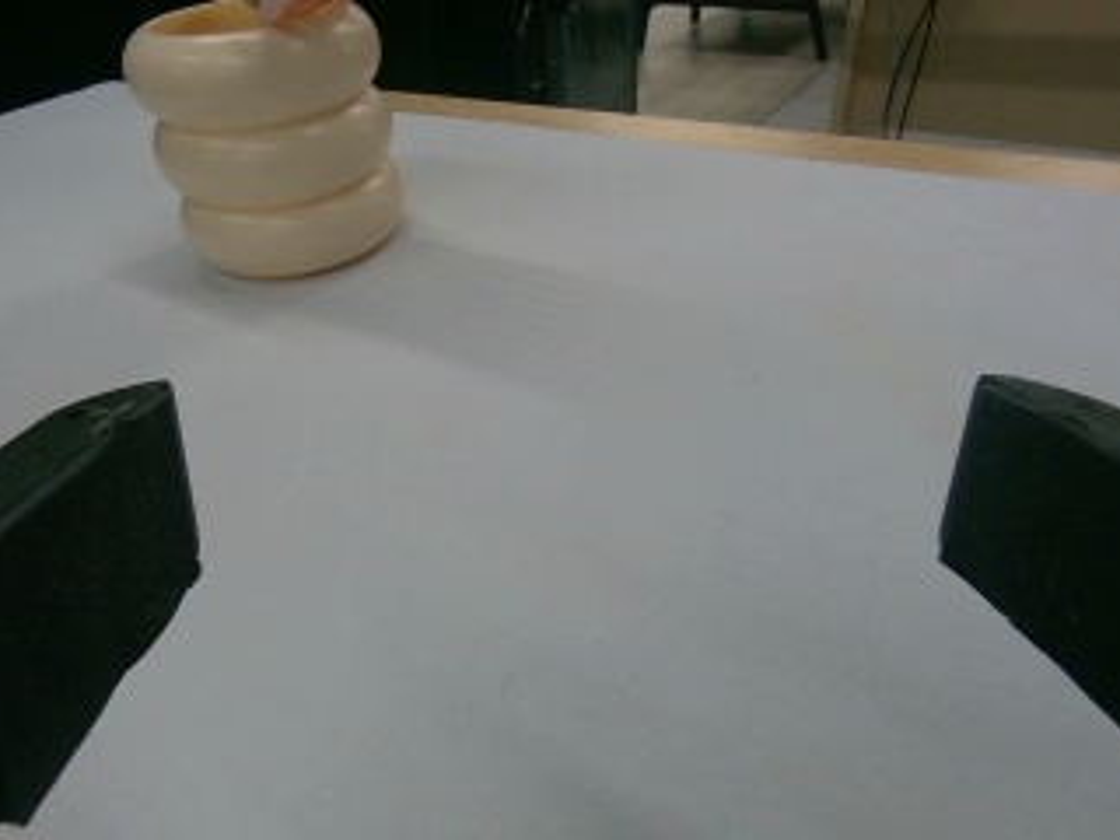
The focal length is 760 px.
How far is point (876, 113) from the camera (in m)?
1.39
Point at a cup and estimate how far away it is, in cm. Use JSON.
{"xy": [281, 145], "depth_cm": 29.8}
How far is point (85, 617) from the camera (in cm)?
7.2
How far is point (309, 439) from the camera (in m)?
0.25
